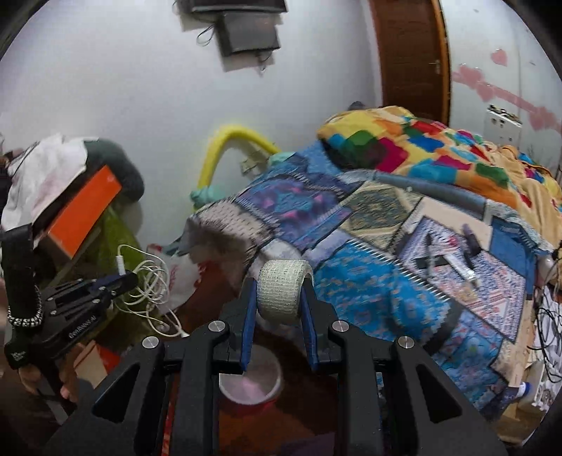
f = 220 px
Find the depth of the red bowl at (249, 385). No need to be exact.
around 59 centimetres

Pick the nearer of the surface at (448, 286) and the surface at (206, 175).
the surface at (448, 286)

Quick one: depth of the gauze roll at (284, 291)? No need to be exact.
around 11 centimetres

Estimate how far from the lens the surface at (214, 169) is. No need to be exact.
around 112 centimetres

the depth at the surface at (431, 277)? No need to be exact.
around 30 centimetres

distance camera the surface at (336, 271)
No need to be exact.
around 36 centimetres

